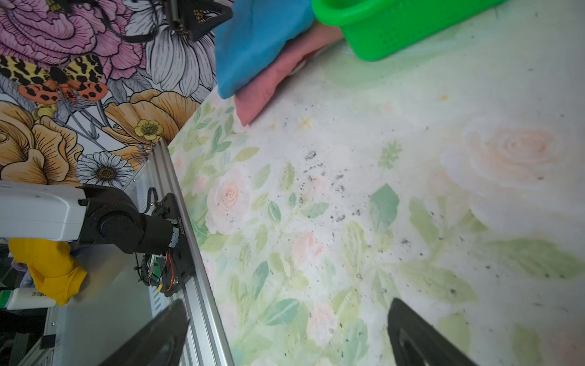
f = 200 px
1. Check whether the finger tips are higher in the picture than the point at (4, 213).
No
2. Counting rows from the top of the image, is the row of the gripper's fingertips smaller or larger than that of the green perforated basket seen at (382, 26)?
Larger
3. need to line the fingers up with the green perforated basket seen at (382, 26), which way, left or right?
Right
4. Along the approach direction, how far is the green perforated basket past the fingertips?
23.5 centimeters
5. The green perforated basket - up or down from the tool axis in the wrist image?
Up
